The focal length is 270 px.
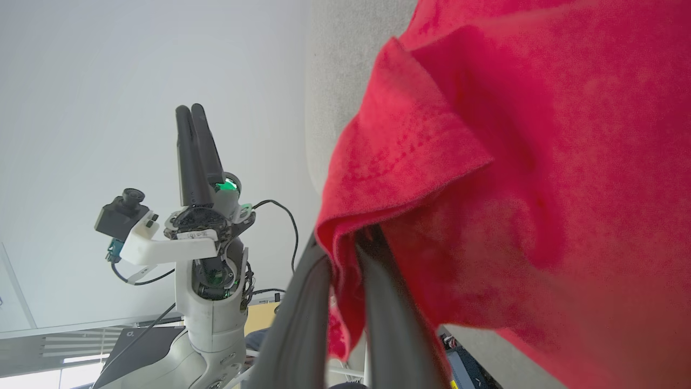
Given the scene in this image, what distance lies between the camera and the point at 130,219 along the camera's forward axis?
9.84 inches

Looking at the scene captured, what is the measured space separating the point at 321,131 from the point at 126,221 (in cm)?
28.6

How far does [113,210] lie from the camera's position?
0.239 m

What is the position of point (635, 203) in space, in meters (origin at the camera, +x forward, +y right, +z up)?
(0.079, 0.094, -0.004)

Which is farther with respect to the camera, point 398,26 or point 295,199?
point 295,199

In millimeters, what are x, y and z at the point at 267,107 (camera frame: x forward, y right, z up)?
(691, -199, 218)

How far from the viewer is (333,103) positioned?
0.370m

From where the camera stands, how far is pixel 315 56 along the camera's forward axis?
448 mm

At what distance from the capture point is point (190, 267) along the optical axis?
0.252 meters

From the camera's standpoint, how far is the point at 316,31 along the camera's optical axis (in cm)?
45.1

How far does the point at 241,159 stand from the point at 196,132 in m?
0.516

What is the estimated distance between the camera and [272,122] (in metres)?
0.710

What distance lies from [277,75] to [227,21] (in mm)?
162

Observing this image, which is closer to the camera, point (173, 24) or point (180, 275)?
point (180, 275)

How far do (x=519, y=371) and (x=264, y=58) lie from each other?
0.725 m

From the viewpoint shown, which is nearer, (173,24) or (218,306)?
(218,306)

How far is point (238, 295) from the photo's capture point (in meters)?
0.296

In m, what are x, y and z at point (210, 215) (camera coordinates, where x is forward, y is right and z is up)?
(0.235, -0.119, -0.023)

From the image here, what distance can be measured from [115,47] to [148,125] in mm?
178

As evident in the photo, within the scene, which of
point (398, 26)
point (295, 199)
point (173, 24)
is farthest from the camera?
point (295, 199)

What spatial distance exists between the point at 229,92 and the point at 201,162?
0.516 m

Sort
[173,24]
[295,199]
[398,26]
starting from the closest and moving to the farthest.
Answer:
1. [398,26]
2. [173,24]
3. [295,199]

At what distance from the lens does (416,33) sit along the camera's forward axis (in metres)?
0.160
